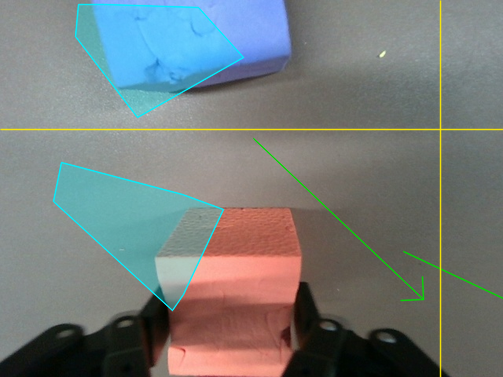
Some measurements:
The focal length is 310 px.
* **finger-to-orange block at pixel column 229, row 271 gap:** 51 mm.
